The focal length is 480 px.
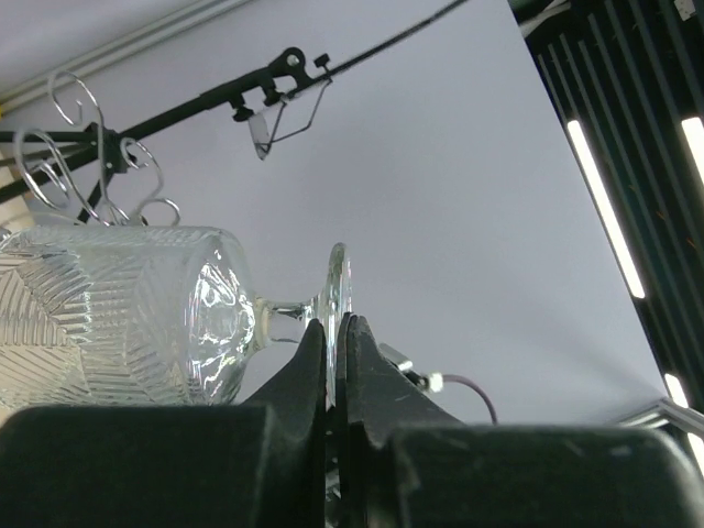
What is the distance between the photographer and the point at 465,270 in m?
0.901

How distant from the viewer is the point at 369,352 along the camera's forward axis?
0.360ft

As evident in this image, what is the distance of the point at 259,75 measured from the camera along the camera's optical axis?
574 mm

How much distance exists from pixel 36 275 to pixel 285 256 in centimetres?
77.6

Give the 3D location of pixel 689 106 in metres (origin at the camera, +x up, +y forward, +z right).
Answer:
(0.669, 2.026, 1.429)

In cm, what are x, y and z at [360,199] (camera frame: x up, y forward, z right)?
(12.0, 88.7, 1.5)

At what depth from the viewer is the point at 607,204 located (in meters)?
2.782

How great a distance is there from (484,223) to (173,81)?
634mm

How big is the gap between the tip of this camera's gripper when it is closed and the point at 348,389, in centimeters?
6.1

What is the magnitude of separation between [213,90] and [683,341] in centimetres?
295.7

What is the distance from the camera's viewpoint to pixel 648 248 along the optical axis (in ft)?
8.692

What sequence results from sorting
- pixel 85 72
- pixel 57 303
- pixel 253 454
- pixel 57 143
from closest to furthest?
1. pixel 253 454
2. pixel 57 303
3. pixel 57 143
4. pixel 85 72

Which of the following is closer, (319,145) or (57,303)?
(57,303)

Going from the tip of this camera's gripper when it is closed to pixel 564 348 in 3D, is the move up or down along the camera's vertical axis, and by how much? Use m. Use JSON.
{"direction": "down", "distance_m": 0.142}

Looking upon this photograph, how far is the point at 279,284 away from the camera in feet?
2.942

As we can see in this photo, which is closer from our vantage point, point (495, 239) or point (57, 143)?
point (57, 143)

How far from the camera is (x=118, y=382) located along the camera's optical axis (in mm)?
115

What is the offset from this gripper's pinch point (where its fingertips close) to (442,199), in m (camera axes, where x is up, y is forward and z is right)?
(0.139, 0.740, 0.172)

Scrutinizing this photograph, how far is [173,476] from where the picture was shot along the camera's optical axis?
0.031 metres

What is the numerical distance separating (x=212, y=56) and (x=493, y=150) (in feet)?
1.788

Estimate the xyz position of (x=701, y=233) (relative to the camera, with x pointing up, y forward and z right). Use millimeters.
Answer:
(141, 2233, 1630)

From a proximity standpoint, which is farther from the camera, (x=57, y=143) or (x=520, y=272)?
(x=520, y=272)

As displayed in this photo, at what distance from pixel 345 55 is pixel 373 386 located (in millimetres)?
878

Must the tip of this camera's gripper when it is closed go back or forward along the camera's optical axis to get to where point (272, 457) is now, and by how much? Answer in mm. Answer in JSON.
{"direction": "back", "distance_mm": 113}

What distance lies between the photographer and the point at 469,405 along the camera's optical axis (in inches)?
36.26

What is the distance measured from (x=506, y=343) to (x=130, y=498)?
3.106ft

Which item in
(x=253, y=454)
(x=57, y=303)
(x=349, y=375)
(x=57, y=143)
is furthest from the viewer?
(x=57, y=143)
